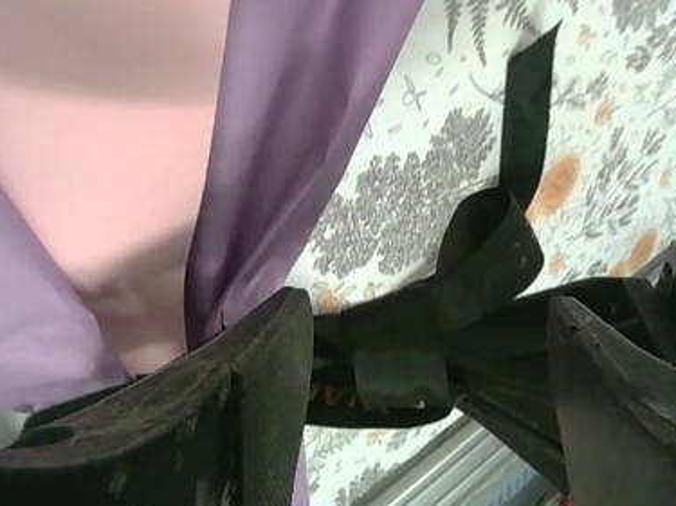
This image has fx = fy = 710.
How much extra distance from the camera does the point at (516,40) have compared with the point at (273,42), in cm?
Answer:
13 cm.
Of the two, the ribbon at pixel (464,278) and the point at (388,497), which one is farther back?
Answer:
The point at (388,497).
What's the camera's distance to the paper at pixel (305,2), in cm?
Answer:
21 cm.
Where along the depth axis is the point at (332,280), counting from the camera, in cm?
Answer:
33 cm.
Compute the depth of the point at (449,307) in camera coordinates. [cm]
Answer:
21 cm.
